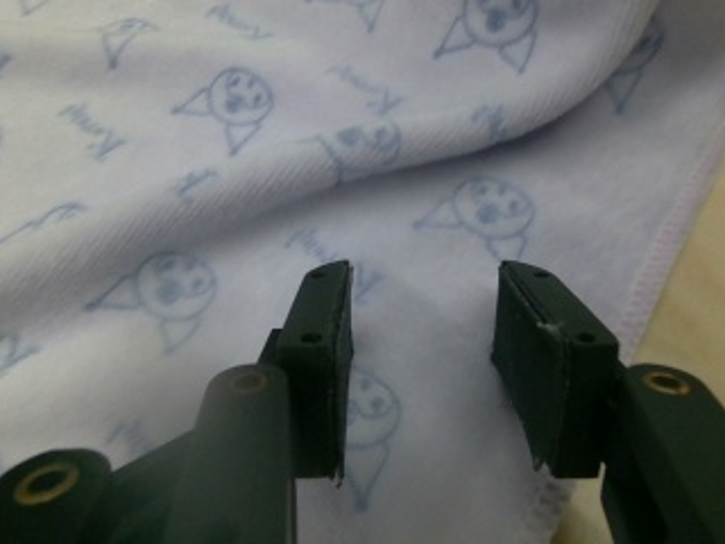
1. Check whether the spot at pixel (x=50, y=123) lies at a greater depth than the spot at pixel (x=418, y=60).
yes
2. By how much does the camera's distance to the spot at pixel (x=492, y=119) exceed its distance to the spot at pixel (x=481, y=352)?
2.2 centimetres
3. Judge whether the spot at pixel (x=361, y=132) lies more than 30 centimetres away from the camera.
no
4. Would you say the spot at pixel (x=451, y=336) lies more than 6 centimetres from where the camera is?
yes
5. Depth estimate for the spot at pixel (x=245, y=325), please.
13.8 centimetres
